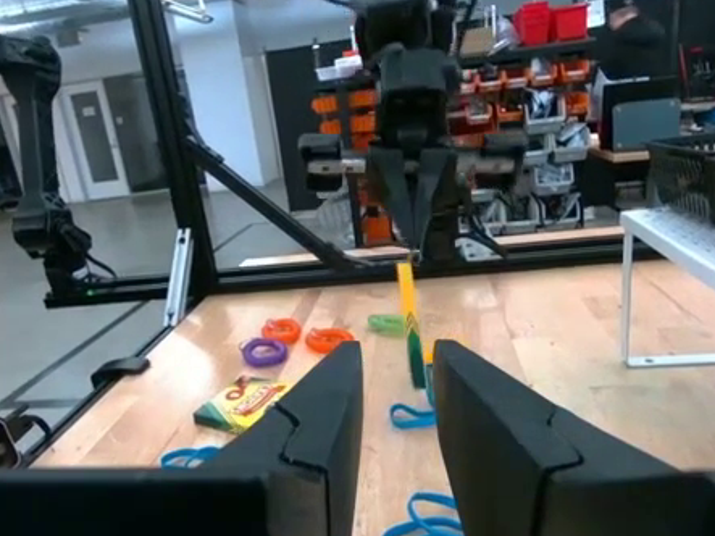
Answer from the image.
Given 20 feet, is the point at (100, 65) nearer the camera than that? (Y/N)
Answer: Y
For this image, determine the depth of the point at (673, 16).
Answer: approximately 12.1 feet
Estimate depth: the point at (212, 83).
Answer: approximately 15.8 feet
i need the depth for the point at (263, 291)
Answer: approximately 2.6 feet
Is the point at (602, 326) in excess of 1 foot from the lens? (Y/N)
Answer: Y
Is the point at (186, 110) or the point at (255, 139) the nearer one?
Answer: the point at (186, 110)
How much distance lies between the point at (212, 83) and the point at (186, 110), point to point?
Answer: approximately 14.8 feet
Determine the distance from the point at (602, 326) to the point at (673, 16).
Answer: approximately 13.6 feet
